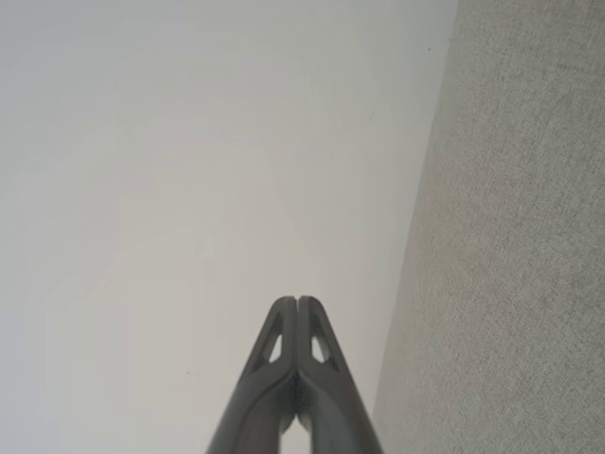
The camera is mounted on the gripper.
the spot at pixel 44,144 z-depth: 473 mm
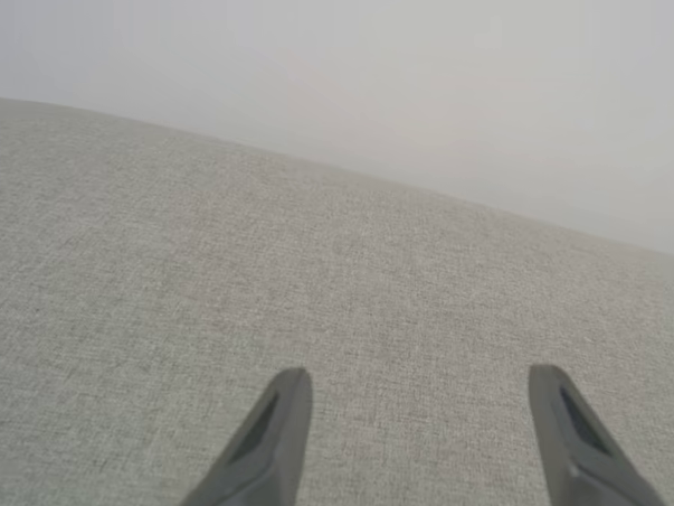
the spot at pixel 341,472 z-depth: 180 mm
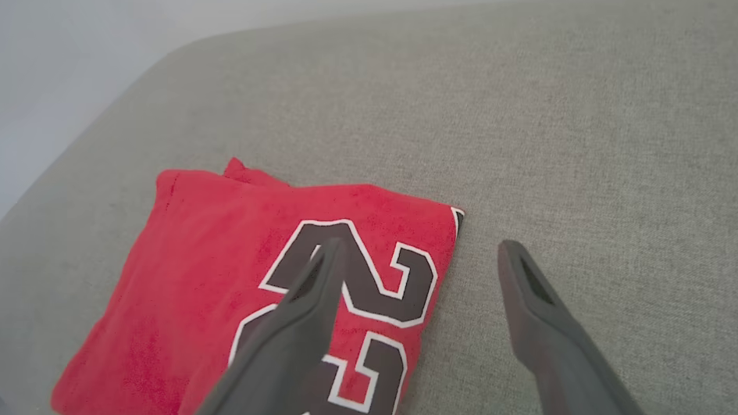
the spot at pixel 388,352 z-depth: 175 mm
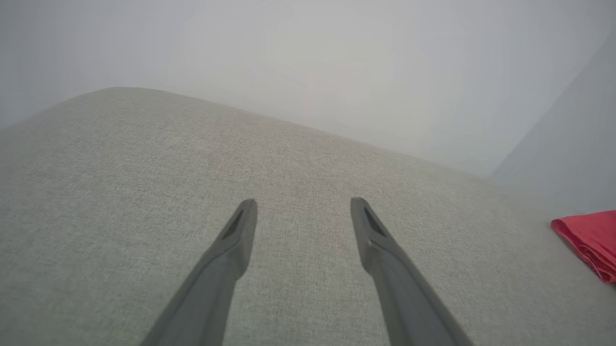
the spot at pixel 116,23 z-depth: 497 mm
